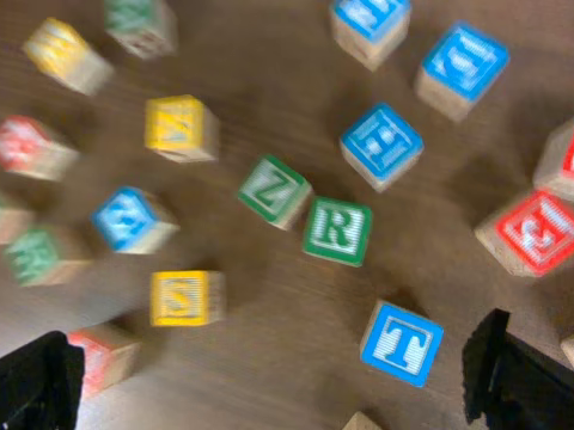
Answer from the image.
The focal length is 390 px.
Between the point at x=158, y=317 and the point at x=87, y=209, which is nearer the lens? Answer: The point at x=158, y=317
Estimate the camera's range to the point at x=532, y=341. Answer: 0.212m
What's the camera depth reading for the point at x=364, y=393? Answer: 0.221m
